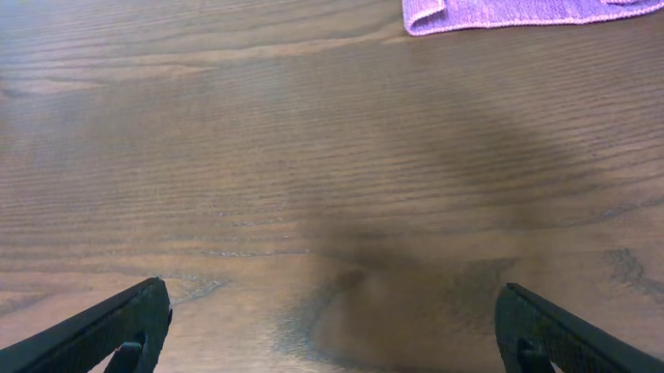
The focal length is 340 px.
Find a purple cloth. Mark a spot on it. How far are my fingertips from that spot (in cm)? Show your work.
Where the fingertips would meet: at (328, 308), depth ~ 9.5 cm
Purple cloth: at (434, 19), depth ~ 26.5 cm
Ahead = object depth - fingertip depth = 26.5 - 9.5 = 17.0 cm
Right of the fingertips ~ 8.4 cm
Down from the fingertips ~ -16.6 cm
Distance = sqrt(ahead**2 + right**2 + down**2) = sqrt(17.0**2 + 8.4**2 + (-16.6)**2) = 25.2 cm
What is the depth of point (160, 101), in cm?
27.0
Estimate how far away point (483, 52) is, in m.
0.25
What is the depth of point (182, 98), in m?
0.27
